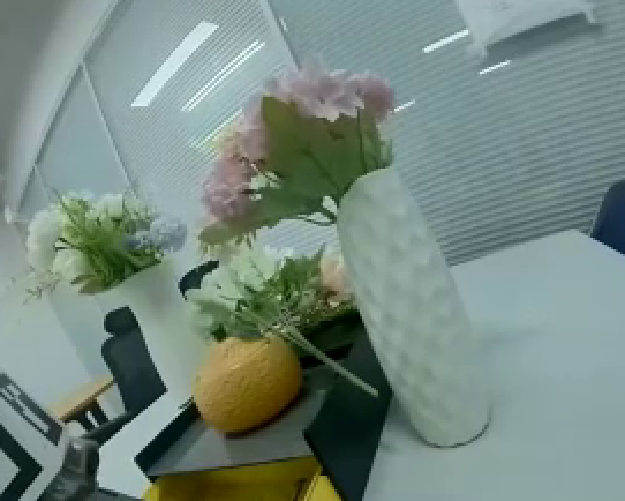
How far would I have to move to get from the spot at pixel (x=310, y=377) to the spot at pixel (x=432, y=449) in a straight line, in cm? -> 13.7 cm.
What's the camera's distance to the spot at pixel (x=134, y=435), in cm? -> 58.8 cm.
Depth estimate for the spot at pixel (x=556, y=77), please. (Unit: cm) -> 78.9 cm.
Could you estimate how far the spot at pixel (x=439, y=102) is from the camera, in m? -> 0.975 m.
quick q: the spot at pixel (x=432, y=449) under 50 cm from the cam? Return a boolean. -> True
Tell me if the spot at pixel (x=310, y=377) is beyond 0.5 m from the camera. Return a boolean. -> False
